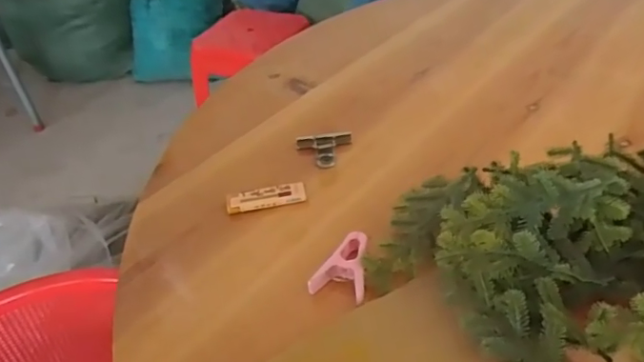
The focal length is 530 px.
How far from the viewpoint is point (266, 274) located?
0.47 m

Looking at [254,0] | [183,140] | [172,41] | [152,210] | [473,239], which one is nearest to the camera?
[473,239]

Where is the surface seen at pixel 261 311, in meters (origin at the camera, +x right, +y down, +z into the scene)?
(-0.050, 0.109, 0.440)

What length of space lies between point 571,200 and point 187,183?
38.4 centimetres

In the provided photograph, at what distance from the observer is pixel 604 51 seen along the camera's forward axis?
71.2 centimetres

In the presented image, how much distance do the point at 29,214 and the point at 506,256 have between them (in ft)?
4.24

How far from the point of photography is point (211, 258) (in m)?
0.50

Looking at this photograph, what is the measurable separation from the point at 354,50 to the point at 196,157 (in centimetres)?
30.6

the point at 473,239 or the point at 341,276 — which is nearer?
the point at 473,239

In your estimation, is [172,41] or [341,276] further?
[172,41]

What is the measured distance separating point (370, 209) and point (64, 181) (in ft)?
5.99

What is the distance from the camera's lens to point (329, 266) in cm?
45.0

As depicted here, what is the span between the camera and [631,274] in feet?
1.32

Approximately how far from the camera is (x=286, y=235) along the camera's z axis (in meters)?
0.51

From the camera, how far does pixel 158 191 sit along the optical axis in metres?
0.57

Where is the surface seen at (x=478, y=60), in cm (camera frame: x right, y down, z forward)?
(21.1, -16.2, 71.4)

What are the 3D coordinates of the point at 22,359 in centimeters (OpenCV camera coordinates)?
(-45.3, 27.0, 80.2)

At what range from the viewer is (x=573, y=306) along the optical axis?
15.49 inches

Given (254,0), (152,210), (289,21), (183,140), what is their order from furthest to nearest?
1. (254,0)
2. (289,21)
3. (183,140)
4. (152,210)

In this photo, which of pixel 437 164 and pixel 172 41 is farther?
pixel 172 41

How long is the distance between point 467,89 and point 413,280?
31.8 centimetres

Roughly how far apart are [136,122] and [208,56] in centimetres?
81.6

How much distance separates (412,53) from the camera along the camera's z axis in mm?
748
